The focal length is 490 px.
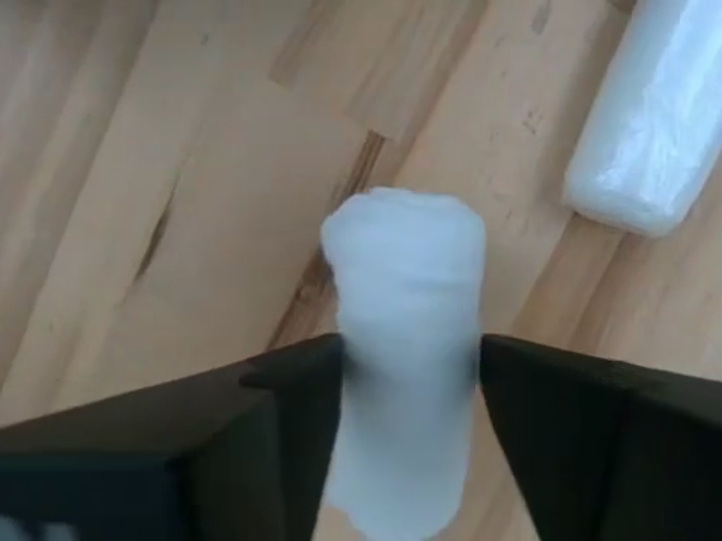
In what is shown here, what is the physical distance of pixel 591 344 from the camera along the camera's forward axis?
13.3cm

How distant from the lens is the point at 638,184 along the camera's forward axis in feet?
0.348

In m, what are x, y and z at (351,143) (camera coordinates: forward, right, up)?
(0.130, -0.003, 0.034)

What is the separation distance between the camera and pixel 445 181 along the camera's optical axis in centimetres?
13.0

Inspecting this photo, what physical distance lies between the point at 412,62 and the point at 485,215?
44 millimetres

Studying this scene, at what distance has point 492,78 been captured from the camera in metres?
0.126

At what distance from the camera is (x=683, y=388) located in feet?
0.213

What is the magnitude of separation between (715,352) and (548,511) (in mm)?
84

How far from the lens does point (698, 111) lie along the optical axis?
0.104 metres

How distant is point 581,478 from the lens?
0.242ft

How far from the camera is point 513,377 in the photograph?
0.316 ft

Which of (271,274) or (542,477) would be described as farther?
(271,274)

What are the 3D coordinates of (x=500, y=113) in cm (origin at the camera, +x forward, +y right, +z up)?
(12.7, 3.6, 4.1)

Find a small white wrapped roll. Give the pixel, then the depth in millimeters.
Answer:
[405, 302], 112 millimeters

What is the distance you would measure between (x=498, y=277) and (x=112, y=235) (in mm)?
107

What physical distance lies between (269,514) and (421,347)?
5.7cm

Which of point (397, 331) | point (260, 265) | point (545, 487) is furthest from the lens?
point (260, 265)

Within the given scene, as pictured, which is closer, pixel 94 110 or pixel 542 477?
pixel 542 477
